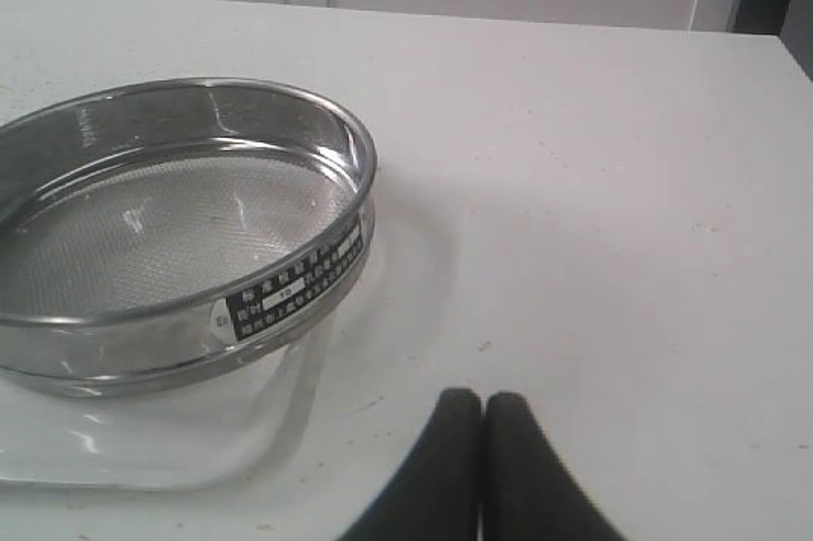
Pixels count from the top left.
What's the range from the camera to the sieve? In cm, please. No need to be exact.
Somewhere near 41 centimeters.
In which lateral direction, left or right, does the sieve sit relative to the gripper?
Left, that's it.
